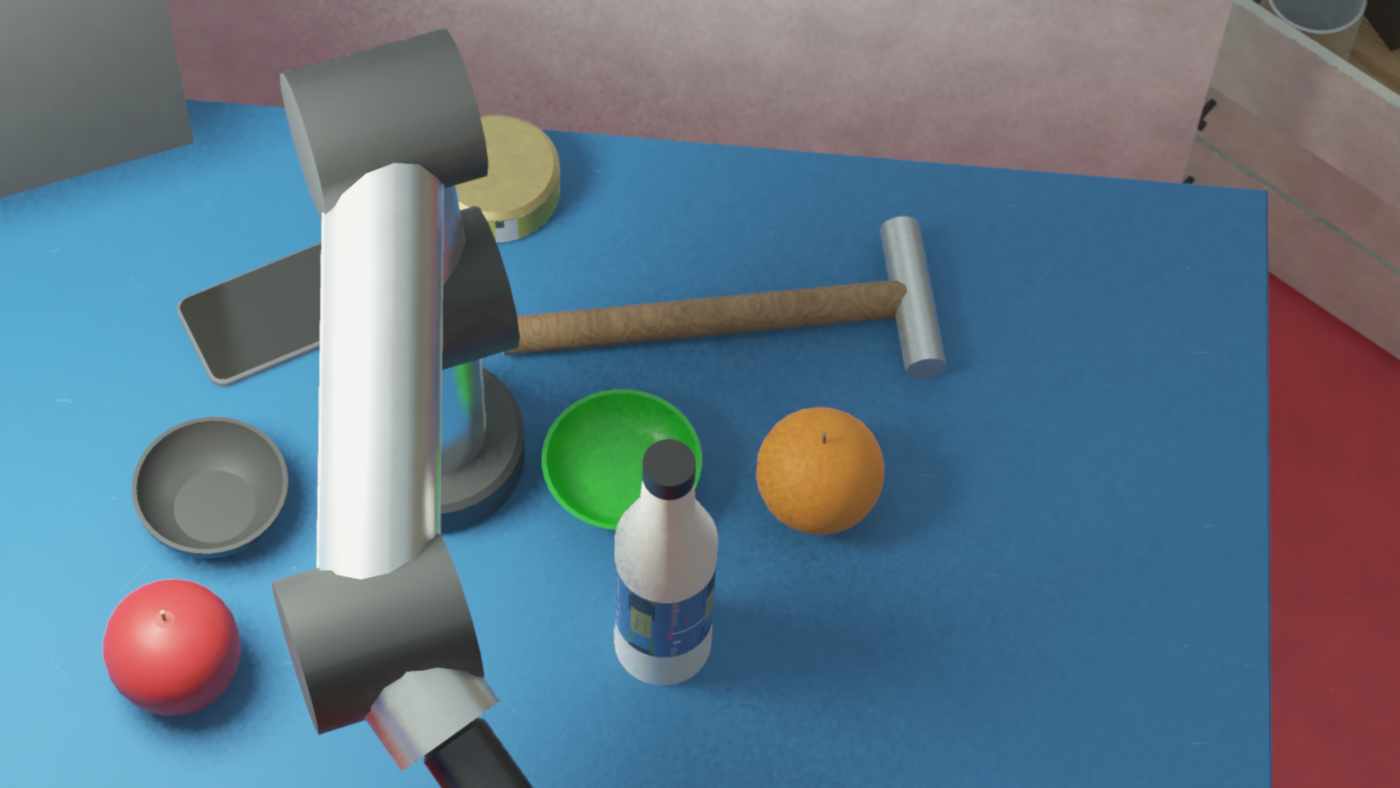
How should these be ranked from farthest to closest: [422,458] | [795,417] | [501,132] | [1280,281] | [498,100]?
1. [1280,281]
2. [498,100]
3. [501,132]
4. [795,417]
5. [422,458]

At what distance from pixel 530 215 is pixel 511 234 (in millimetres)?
20

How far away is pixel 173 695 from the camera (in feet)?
6.151

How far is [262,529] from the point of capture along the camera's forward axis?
6.405ft

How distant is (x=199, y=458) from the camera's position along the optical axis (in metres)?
2.004

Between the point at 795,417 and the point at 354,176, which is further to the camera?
the point at 795,417

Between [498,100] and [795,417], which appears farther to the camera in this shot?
[498,100]

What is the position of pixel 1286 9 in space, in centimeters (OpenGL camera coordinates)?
(52.3, 34.3, -281.2)

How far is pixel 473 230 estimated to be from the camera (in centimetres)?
182.6

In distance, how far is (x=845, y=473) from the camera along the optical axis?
1943 mm

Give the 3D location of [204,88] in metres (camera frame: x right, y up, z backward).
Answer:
(-0.422, 0.260, -2.686)

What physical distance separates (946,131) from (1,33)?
3.236ft

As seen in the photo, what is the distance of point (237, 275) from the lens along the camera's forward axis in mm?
2084

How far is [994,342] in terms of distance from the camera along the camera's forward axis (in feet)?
6.801

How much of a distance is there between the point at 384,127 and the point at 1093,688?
22.59 inches

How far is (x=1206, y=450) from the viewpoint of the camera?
2036 millimetres

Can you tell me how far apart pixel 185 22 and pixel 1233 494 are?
40.72 inches
